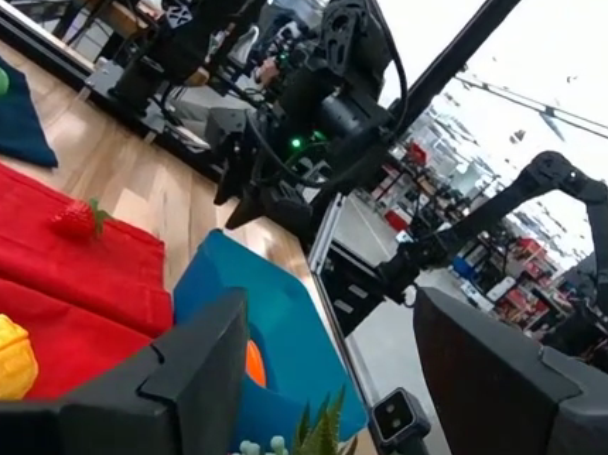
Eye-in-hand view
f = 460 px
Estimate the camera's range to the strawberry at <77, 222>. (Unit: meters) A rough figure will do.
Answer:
0.39 m.
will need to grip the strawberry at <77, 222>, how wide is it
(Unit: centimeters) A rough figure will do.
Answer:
4 cm.
